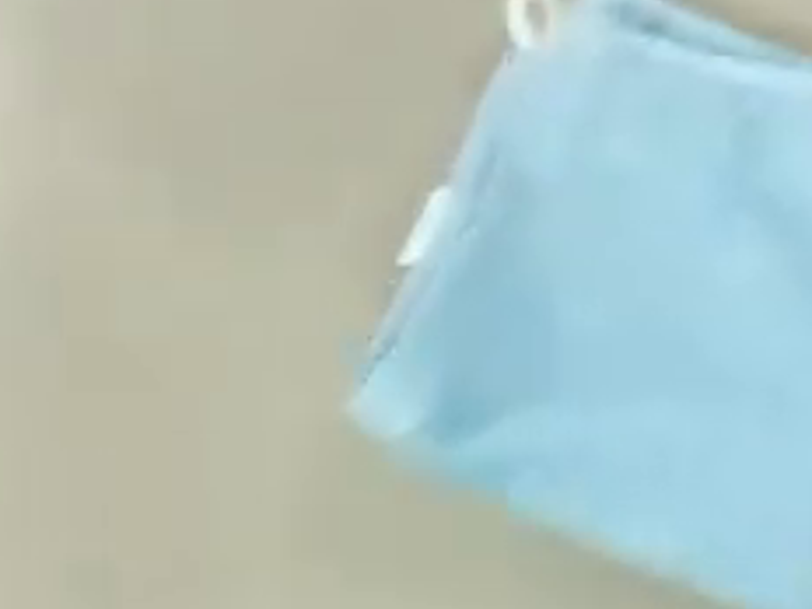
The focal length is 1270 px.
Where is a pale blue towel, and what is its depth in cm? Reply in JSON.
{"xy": [684, 323], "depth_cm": 42.3}
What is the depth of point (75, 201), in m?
0.550
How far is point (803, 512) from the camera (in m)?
0.414
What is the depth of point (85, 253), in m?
0.548
